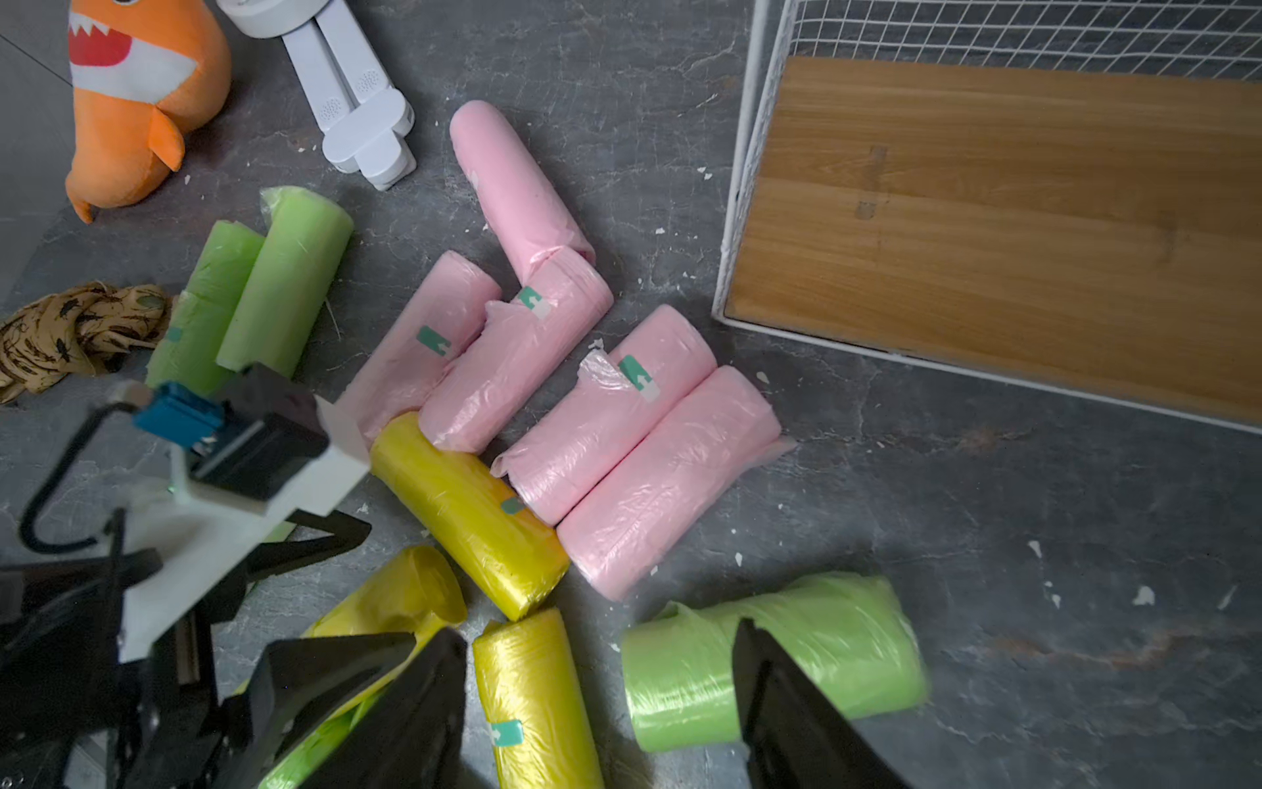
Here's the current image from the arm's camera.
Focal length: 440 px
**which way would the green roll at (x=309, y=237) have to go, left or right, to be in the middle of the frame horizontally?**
right

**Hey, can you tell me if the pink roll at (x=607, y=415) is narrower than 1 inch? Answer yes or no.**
no

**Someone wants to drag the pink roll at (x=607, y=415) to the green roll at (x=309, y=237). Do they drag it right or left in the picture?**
left

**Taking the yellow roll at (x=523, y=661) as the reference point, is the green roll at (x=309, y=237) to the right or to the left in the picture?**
left

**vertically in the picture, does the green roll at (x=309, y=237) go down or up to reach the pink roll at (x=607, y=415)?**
down

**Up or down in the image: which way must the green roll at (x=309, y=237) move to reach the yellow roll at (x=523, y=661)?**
down

